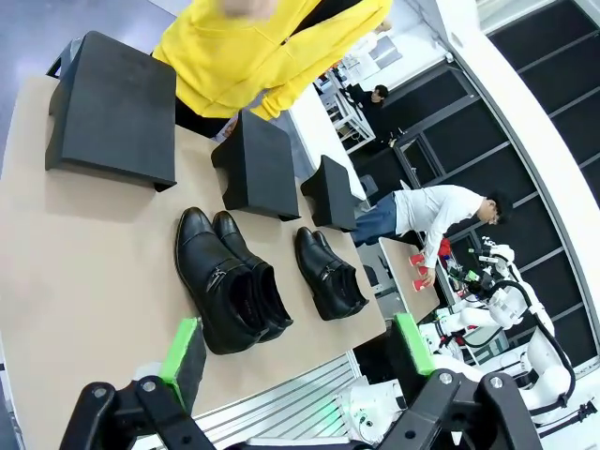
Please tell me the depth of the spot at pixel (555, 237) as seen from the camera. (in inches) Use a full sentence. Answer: From the viewpoint of this photo, the spot at pixel (555, 237) is 133.6in away.
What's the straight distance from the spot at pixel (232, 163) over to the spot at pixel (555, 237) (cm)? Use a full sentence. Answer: The actual distance between the spot at pixel (232, 163) and the spot at pixel (555, 237) is close to 427.0cm.
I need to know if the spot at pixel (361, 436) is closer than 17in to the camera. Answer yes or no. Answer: No
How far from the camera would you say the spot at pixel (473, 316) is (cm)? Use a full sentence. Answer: In camera coordinates, the spot at pixel (473, 316) has a depth of 190.0cm.
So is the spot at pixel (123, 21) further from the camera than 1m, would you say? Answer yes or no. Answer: Yes
